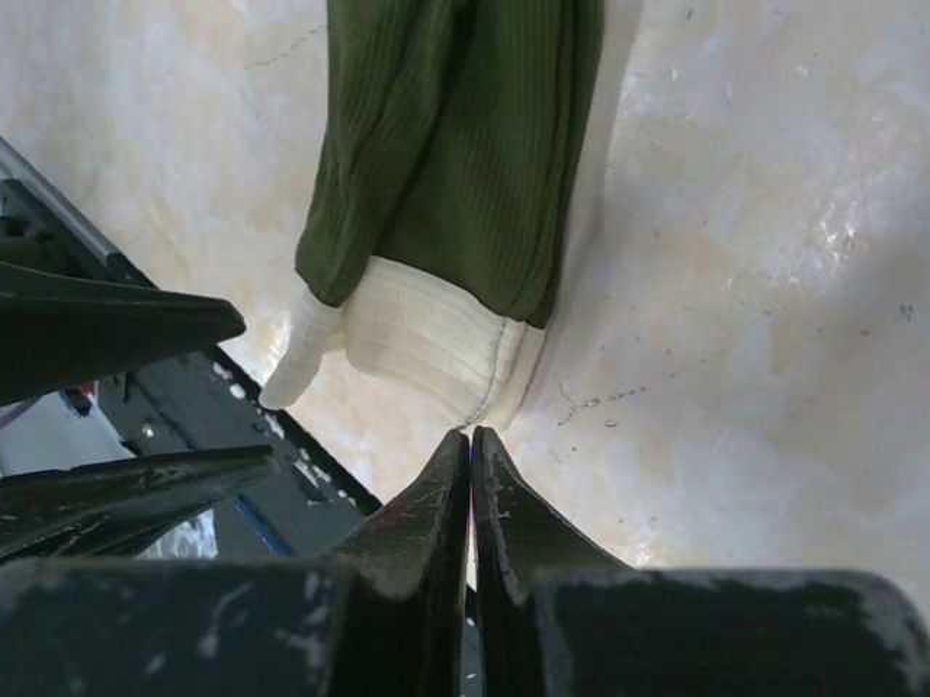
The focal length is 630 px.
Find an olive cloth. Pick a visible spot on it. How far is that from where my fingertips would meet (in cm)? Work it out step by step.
Where the fingertips would meet: pixel (472, 439), depth ≈ 14.9 cm
Olive cloth: pixel (459, 73), depth ≈ 16.1 cm
Ahead = object depth − fingertip depth = 16.1 − 14.9 = 1.2 cm
Right of the fingertips ≈ -0.3 cm
Down from the fingertips ≈ -9.2 cm
Straight-line distance = √(ahead² + right² + down²) = √(1.2² + (-0.3)² + (-9.2)²) = 9.3 cm
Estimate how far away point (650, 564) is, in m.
0.18
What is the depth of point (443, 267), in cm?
17.4
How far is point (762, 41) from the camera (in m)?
0.14
